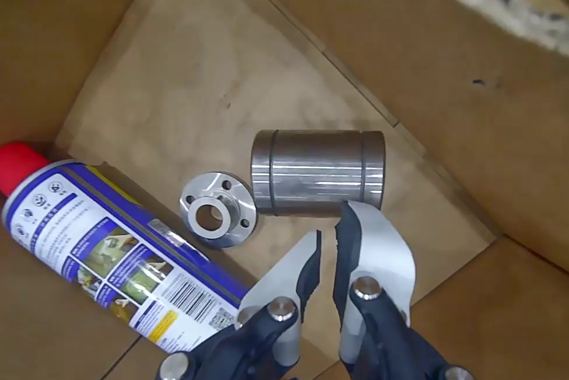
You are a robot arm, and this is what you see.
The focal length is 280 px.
Along its longest axis, how long is the steel cylinder at (301, 173)? Answer in a sentence.
I'd say 67 mm.
Can you estimate how far the spray can at (60, 211) is from the steel cylinder at (301, 173)? Tell me briefly.
Looks like 138 mm.
What's the grasp width for the steel cylinder at (301, 173)? Tell me briefly.
roughly 44 mm
Depth of the spray can at (60, 211) from the viewer? Answer in a sentence.
I'd estimate 150 mm.
